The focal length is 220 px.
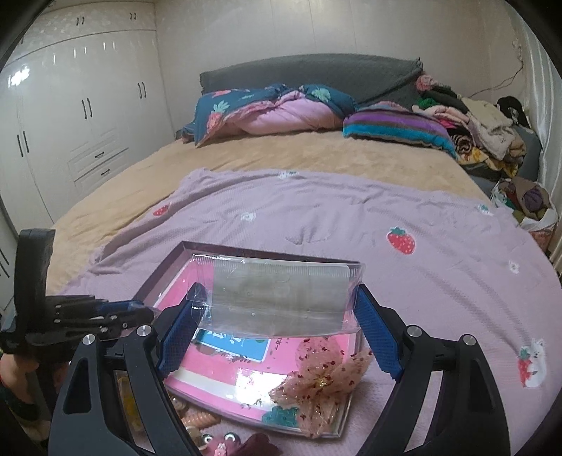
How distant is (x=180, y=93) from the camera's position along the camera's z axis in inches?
82.19

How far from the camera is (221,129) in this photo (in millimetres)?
1171

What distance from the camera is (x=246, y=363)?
0.214 meters

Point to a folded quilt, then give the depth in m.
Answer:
(274,112), 1.099 m

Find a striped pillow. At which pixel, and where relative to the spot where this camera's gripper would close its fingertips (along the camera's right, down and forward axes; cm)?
(393,129), offset (55.2, -52.6, 73.0)

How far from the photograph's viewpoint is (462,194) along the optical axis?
47.3 cm

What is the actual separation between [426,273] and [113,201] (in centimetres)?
105.3

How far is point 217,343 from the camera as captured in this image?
23.7cm

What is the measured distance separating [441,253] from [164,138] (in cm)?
298.2

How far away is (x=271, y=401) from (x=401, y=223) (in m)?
0.385

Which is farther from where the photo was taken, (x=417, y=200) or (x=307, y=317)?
(x=417, y=200)

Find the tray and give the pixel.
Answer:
(164, 274)

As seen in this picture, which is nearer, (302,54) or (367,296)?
(367,296)

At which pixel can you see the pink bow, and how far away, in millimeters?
[323,378], 164 millimeters

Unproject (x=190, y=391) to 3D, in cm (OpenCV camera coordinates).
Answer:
(-10.3, 18.8, 18.2)

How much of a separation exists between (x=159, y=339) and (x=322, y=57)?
7.123ft

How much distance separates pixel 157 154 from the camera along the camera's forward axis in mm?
1280

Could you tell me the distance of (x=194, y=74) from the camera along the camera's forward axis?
74.51 inches

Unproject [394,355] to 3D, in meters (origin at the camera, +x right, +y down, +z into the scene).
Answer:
(0.042, 0.046, 0.061)

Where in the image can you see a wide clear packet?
(281, 298)

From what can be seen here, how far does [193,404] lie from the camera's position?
16.9 cm

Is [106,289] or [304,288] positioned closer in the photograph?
[304,288]
